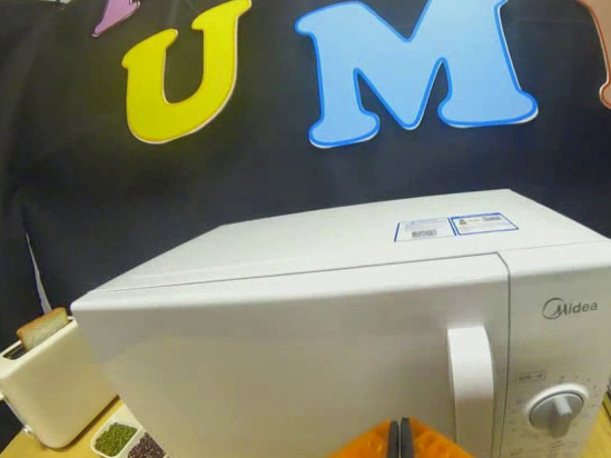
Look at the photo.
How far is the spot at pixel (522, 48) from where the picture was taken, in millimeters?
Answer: 423 mm.
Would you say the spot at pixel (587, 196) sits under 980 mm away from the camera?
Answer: Yep.
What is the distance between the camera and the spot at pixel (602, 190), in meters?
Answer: 0.428 m.
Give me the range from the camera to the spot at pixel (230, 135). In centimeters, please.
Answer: 61.5 cm.
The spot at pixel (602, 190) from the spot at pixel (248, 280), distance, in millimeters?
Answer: 543 mm.
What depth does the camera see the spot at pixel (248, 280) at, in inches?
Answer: 8.3 in.
